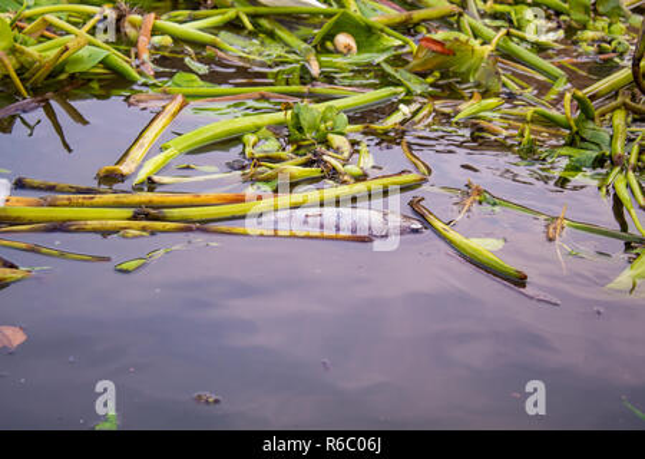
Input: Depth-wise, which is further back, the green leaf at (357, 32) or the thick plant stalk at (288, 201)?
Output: The green leaf lies farther out.
